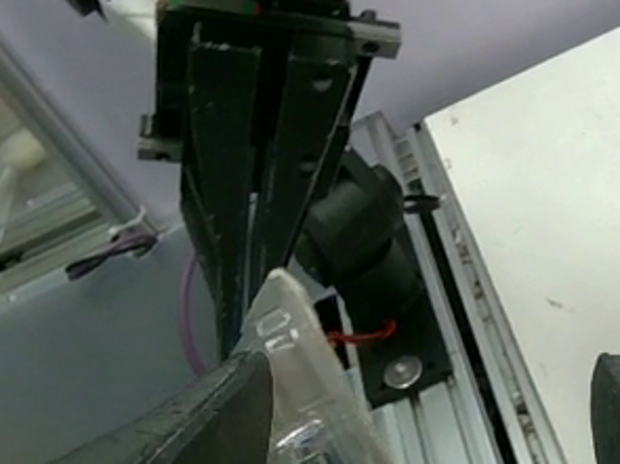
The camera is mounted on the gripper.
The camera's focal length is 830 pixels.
[INFO] viewer distance to point (175, 150): 337 millimeters
[INFO] d(point (425, 393), point (154, 328)): 321 millimeters
[INFO] point (45, 87) depth from viewpoint: 855 millimeters
[INFO] point (175, 150) distance from point (45, 87): 567 millimeters
[INFO] point (425, 393) z-depth: 613 millimeters
[INFO] greater camera distance (point (553, 38), point (511, 435)): point (553, 38)
[INFO] point (154, 328) camera depth: 830 millimeters
